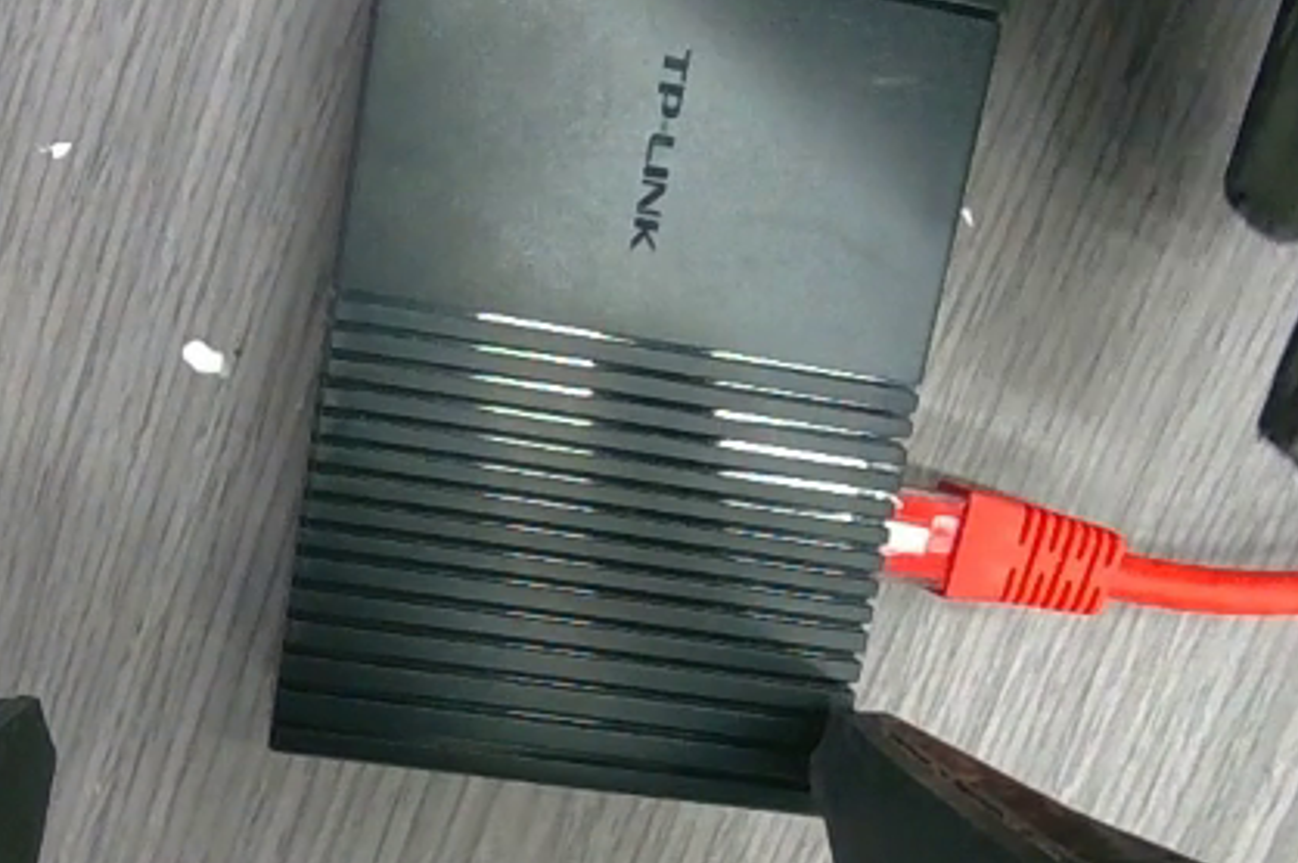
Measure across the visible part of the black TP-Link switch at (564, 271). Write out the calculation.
Physical size ≈ 6.3 cm
Edge pixels: (347, 239), (931, 325)
Size in pixels = √((931 − 347)² + (325 − 239)²) = 590 px
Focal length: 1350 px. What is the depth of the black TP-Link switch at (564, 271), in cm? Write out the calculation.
Distance from the camera = focal length × physical size / size in pixels = 1350 × 6.3 / 590 = 14.4 cm
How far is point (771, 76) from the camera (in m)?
0.14
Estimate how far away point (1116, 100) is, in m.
0.17
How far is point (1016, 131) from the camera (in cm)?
16.6
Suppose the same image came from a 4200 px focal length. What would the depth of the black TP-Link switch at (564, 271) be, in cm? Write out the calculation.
Distance from the camera = focal length × physical size / size in pixels = 4200 × 6.3 / 590 = 44.8 cm
